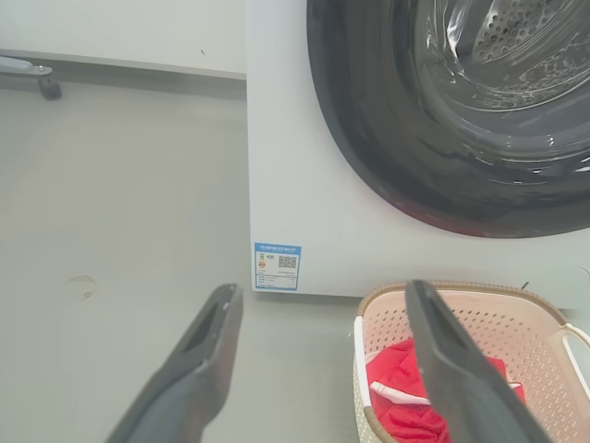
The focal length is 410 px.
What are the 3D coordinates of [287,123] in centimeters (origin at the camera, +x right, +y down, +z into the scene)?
(-0.8, -10.6, 46.0)

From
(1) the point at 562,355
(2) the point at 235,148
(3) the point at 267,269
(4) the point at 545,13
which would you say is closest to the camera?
(4) the point at 545,13

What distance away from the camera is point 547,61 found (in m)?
0.417

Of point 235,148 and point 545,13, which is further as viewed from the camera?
point 235,148

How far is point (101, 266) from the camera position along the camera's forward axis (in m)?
0.744

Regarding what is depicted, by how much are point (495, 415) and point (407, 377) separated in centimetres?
53.1

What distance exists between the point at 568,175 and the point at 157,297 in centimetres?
62.4

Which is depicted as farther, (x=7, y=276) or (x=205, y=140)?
(x=205, y=140)

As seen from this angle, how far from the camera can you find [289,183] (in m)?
0.517

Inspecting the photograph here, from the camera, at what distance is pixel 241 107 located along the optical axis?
1190 mm

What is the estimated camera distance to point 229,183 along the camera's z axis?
3.071ft

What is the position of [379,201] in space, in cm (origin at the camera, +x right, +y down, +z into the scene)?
(10.9, -2.5, 52.4)

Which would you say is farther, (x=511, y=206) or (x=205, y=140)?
(x=205, y=140)

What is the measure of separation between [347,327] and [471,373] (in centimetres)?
62.5

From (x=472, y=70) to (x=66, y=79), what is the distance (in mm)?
1175

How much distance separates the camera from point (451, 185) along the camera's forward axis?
0.459 metres

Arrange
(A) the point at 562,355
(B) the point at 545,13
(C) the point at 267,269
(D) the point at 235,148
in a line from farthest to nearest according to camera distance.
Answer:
(D) the point at 235,148 → (C) the point at 267,269 → (A) the point at 562,355 → (B) the point at 545,13

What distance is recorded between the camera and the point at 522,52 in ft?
1.363

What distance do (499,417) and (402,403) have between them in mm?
518

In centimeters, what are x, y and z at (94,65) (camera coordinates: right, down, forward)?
(-55.6, -43.1, 121.7)

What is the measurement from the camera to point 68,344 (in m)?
0.628

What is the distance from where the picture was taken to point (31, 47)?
1.150 meters

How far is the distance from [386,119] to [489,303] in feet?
1.074
